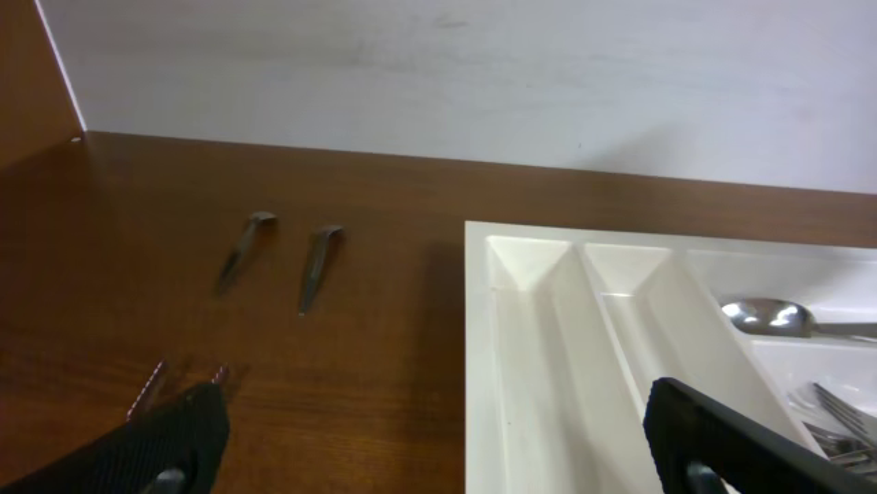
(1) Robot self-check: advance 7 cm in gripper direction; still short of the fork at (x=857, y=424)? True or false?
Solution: true
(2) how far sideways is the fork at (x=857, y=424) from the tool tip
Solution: 26.6 cm to the right
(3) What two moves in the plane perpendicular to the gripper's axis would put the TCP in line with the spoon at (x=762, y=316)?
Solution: 26.9 cm to the right and 14.0 cm down
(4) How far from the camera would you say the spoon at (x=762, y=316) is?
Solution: 36.7 cm
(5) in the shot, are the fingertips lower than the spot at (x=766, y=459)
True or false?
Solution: false
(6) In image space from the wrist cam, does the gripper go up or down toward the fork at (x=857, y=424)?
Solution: down
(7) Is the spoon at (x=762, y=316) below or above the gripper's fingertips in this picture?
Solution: above
